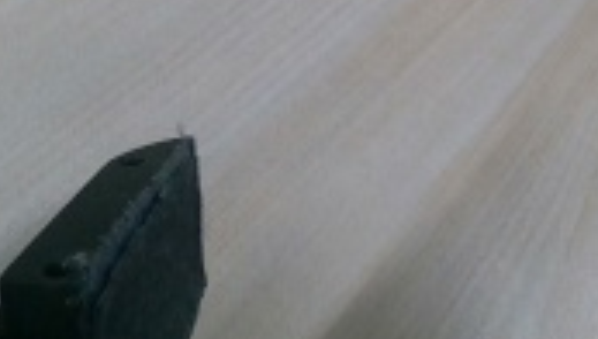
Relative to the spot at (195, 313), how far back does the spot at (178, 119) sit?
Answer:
4.2 cm
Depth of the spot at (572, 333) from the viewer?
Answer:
13.6 cm
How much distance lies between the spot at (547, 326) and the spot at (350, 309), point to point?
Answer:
3.7 cm
